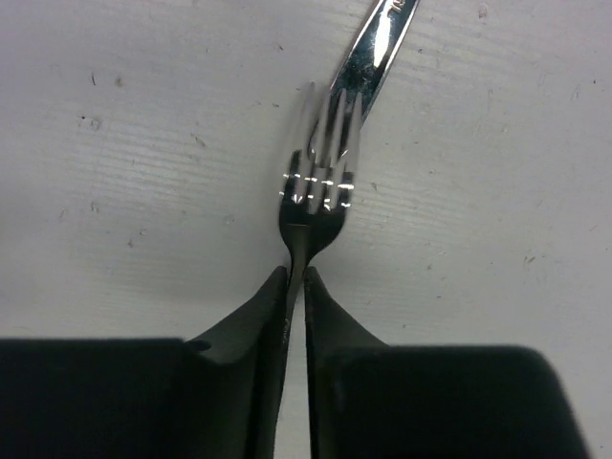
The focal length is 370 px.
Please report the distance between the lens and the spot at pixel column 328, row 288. 0.154 m
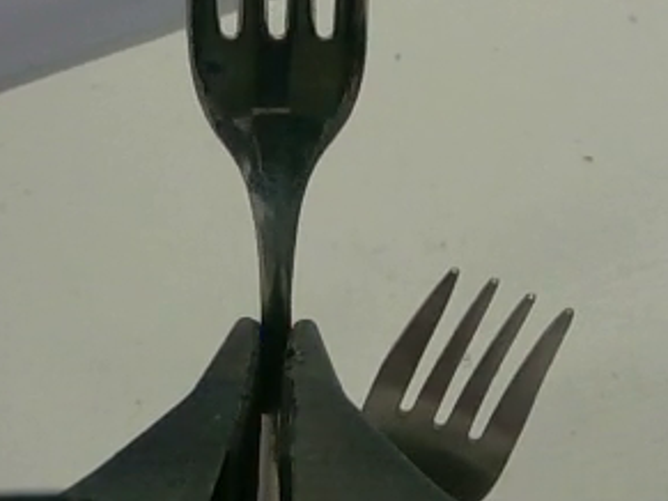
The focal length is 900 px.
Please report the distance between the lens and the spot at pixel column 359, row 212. 0.375 m
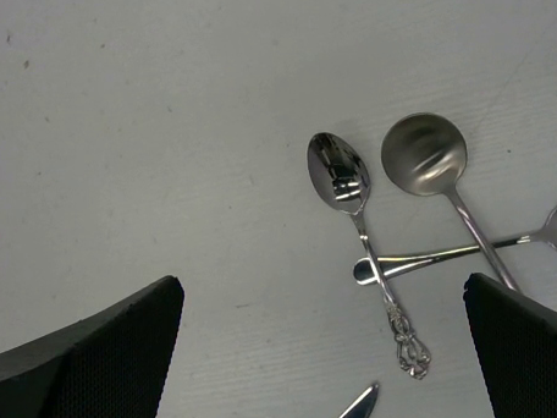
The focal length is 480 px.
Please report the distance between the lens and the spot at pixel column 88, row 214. 0.376 m
